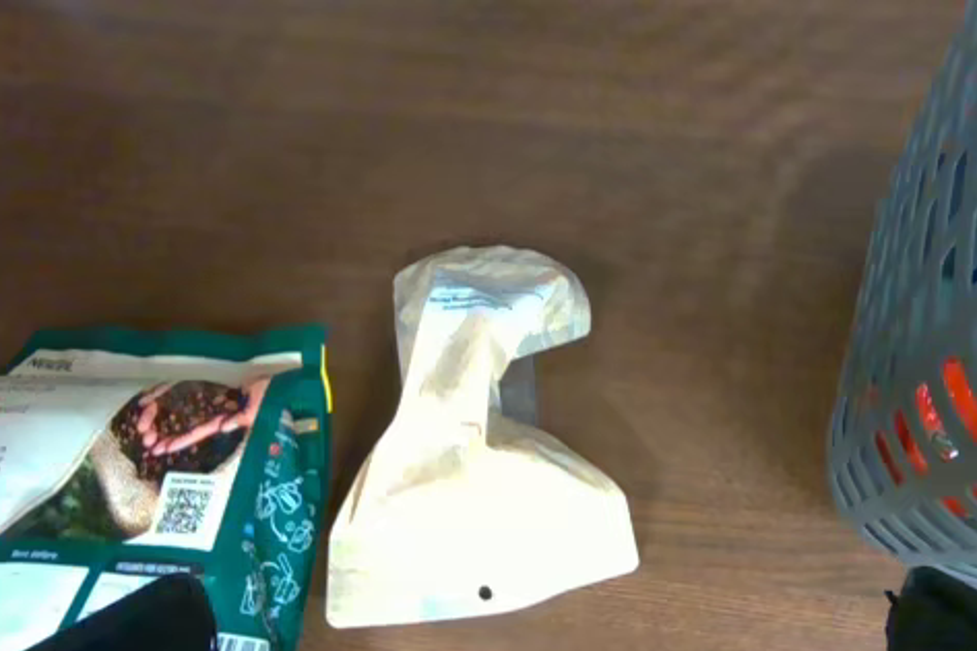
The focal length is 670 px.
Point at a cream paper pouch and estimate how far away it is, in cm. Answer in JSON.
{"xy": [482, 525], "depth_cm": 31.7}
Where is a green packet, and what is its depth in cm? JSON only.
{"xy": [116, 466], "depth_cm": 30.3}
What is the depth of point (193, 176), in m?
0.446
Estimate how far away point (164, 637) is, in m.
0.085
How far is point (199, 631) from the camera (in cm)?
9.4
